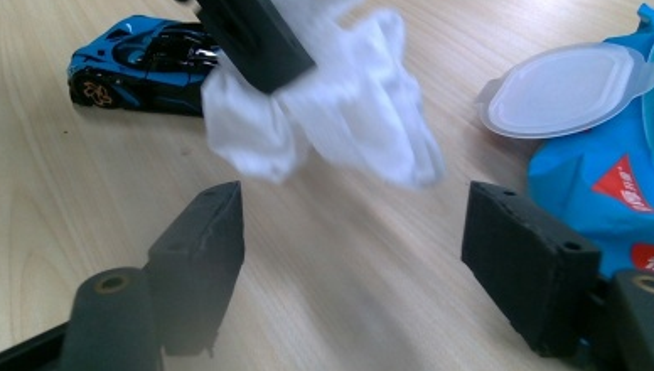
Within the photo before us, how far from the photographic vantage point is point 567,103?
0.176 metres

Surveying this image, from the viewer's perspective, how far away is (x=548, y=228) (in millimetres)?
75

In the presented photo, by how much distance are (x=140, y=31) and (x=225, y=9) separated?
151 mm

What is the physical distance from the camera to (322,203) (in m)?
0.180

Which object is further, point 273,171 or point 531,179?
point 531,179

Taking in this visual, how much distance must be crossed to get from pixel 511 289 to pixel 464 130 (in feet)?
0.487

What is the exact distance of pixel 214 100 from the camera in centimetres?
12.4

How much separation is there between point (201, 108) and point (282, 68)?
10.2 centimetres

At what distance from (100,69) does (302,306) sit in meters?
0.171

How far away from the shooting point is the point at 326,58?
12.2cm

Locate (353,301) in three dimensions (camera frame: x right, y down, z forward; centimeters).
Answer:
(1.1, 4.7, 15.0)

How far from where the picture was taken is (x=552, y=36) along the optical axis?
277 mm

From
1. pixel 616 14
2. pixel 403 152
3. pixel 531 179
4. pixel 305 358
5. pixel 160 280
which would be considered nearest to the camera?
pixel 160 280

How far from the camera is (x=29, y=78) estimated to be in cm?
23.6

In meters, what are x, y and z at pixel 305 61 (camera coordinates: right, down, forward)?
(-0.007, -0.040, 0.119)

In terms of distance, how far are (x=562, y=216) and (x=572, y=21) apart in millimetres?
244

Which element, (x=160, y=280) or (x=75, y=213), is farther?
(x=75, y=213)

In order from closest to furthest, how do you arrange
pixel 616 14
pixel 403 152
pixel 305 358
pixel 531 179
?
pixel 403 152 < pixel 305 358 < pixel 531 179 < pixel 616 14

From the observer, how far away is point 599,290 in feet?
0.222

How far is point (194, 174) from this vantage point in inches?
7.43

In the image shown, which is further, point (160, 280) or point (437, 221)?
point (437, 221)

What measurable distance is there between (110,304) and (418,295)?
0.123 meters

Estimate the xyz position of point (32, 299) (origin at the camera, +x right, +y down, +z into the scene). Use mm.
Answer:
(-121, 47, 147)
